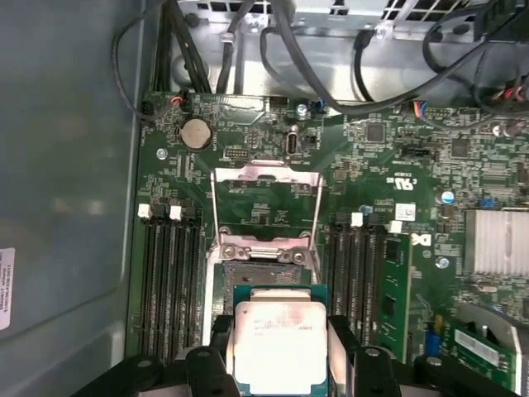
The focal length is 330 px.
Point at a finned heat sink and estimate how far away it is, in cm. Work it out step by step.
Pixel: (496, 240)
Endpoints: (496, 273), (498, 211)
Size in the image = √((498 - 496)² + (273 - 211)²) = 62 px
Actual size ≈ 4.0 cm
Depth = focal length · actual size / size in the image = 330 · 4.0 / 62 = 21.3 cm
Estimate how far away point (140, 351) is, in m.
0.22
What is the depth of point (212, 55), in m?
0.25
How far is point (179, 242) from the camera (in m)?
0.22
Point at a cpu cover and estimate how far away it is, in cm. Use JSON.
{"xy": [264, 208], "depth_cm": 22.3}
